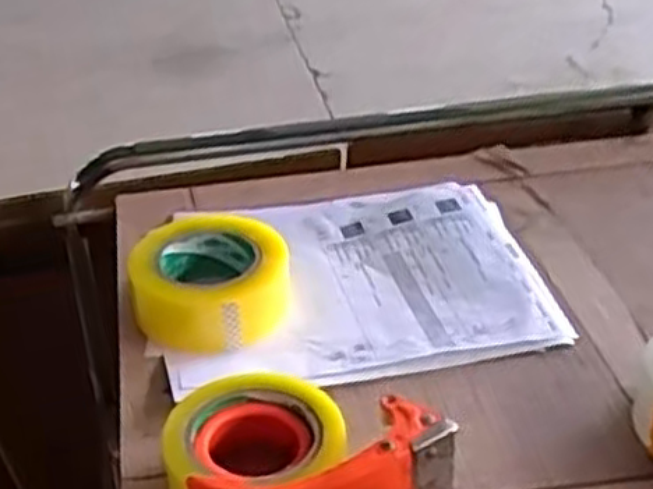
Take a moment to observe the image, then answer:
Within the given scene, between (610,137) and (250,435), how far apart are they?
1.875 feet

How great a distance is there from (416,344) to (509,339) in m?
0.068

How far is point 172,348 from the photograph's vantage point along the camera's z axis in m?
0.698

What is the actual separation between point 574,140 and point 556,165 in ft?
0.188

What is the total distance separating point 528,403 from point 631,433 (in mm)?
67

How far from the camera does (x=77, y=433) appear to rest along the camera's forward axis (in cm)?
131.5

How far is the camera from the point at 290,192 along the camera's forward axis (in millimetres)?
934

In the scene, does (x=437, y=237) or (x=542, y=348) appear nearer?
(x=542, y=348)

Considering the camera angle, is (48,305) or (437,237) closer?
(437,237)

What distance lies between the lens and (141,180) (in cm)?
93.4

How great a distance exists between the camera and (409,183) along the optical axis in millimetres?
905

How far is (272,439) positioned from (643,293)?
33.5 cm

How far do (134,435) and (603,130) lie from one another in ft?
1.974

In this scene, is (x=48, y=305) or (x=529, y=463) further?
(x=48, y=305)

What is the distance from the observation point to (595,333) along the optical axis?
723mm

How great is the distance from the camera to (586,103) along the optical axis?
987 mm

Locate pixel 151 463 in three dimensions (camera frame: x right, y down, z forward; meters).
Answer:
(-0.116, 0.145, 0.612)

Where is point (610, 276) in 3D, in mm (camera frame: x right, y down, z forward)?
(222, 26, 779)

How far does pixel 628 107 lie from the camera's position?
98.7 cm

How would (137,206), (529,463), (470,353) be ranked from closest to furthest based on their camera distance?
(529,463), (470,353), (137,206)

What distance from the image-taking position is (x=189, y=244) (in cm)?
75.9

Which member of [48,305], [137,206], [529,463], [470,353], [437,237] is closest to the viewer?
[529,463]

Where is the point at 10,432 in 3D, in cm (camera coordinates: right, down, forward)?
(-44.3, 26.5, 127.5)
